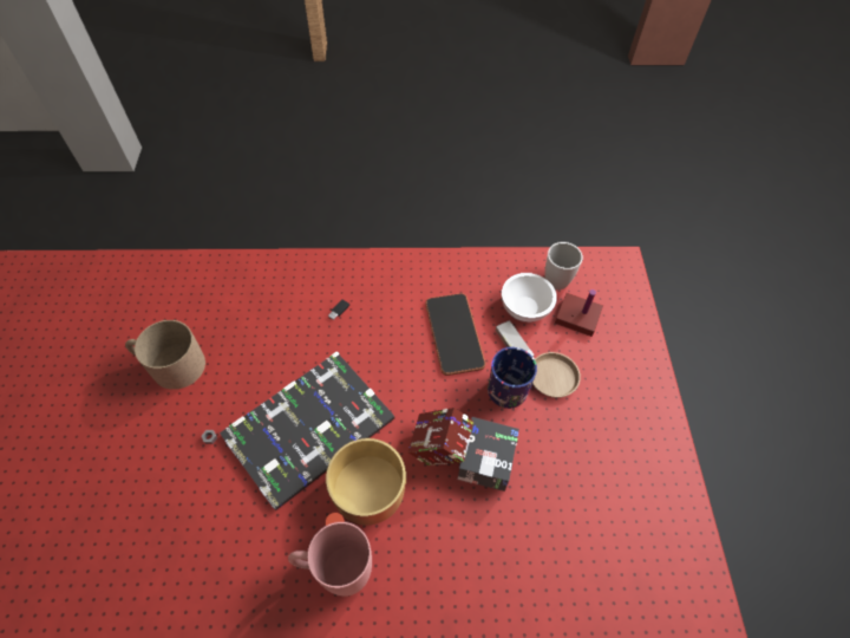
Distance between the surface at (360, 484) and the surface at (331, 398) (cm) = 15 cm
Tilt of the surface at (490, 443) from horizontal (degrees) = 0°
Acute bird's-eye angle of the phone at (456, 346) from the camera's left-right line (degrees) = 79°
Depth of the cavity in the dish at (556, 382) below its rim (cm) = 1 cm
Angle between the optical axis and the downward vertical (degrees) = 33°
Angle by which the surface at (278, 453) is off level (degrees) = 0°
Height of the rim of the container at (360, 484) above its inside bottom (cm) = 6 cm
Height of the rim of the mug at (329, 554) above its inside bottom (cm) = 10 cm
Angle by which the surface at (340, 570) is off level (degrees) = 0°
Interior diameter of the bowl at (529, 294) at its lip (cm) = 9 cm
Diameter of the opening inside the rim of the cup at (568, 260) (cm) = 6 cm
